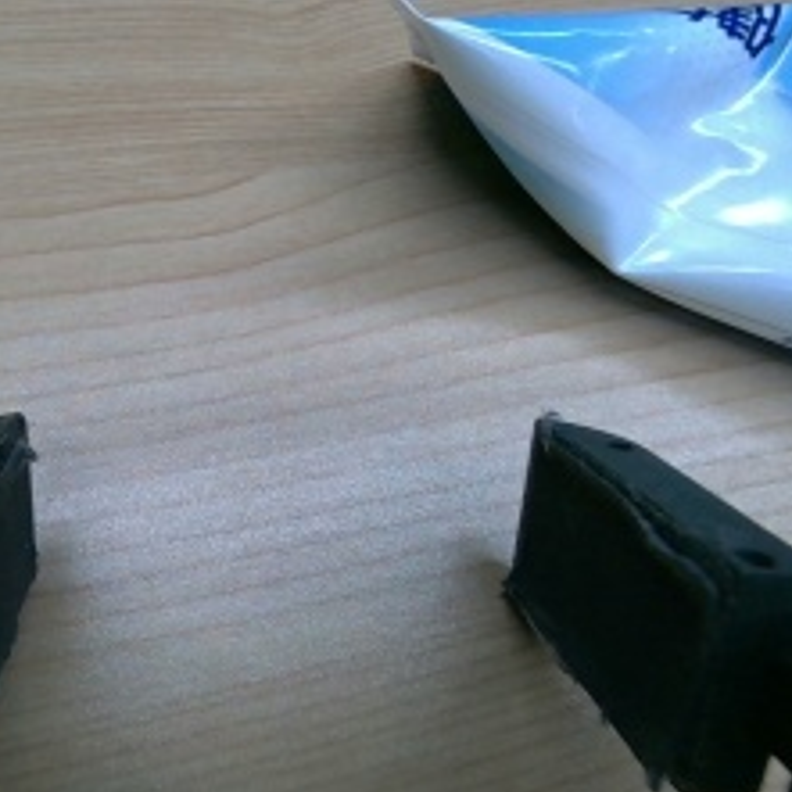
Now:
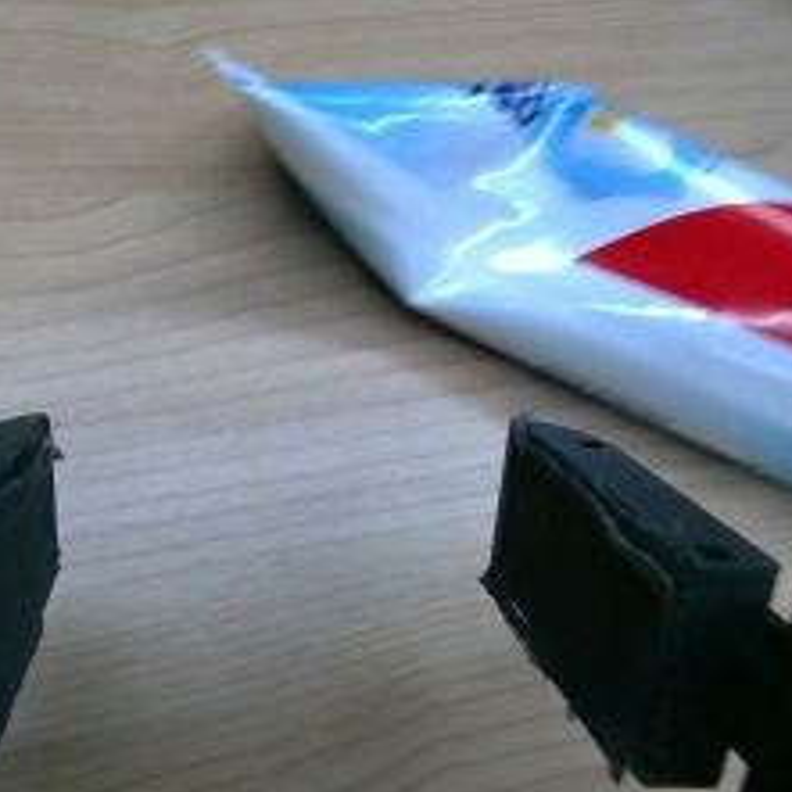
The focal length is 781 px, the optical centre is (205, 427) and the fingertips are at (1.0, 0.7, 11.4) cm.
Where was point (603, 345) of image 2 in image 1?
out of view
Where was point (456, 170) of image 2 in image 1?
[675, 110]
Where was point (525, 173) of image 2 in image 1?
[755, 111]
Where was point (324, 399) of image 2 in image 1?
[517, 387]
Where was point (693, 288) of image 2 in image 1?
out of view
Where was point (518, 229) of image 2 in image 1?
[752, 177]
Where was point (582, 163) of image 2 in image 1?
out of view
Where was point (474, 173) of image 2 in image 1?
[695, 114]
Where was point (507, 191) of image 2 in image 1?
[734, 133]
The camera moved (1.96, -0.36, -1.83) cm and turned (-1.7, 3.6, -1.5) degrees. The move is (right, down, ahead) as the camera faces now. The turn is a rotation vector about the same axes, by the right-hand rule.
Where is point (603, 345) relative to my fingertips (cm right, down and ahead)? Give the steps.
Same point in image 1: out of view, so can't triangulate
Estimated depth ≈ 13.2 cm
Right of the camera = (x - centre x) * depth / focal length = (603 - 205) * 13.2 / 781 = 6.7 cm
Down from the camera = (y - centre y) * depth / focal length = (345 - 427) * 13.2 / 781 = -1.4 cm
Offset = (right, down, depth) - fingertips = (6.7, -1.4, 13.2) - (1.0, 0.7, 11.4) = (5.7, -2.1, 1.8) cm
Between the fingers? no
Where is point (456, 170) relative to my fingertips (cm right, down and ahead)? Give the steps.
Same point in image 1: (675, 110)
Lens distortion: small
Corrected for the turn = (675, 110) rotated by (1.7, -3.6, 1.5) degrees = (624, 106)
Shift in x = 624 - 456 = 168 px
Pixels from centre = 624 - 205 = 419 px
Depth = (focal length * move right - pixels from centre * move ahead) / shift = (781 * 1.96 - 419 * (-1.83)) / 168 = (1530.76 - (-766.77)) / 168 = 2297.53 / 168 = 13.7 cm
Right of the camera = (x - centre x) * depth / focal length = (456 - 205) * 13.7 / 781 = 4.4 cm
Down from the camera = (y - centre y) * depth / focal length = (170 - 427) * 13.7 / 781 = -4.5 cm
Offset = (right, down, depth) - fingertips = (4.4, -4.5, 13.7) - (1.0, 0.7, 11.4) = (3.4, -5.2, 2.3) cm
Between the fingers? no
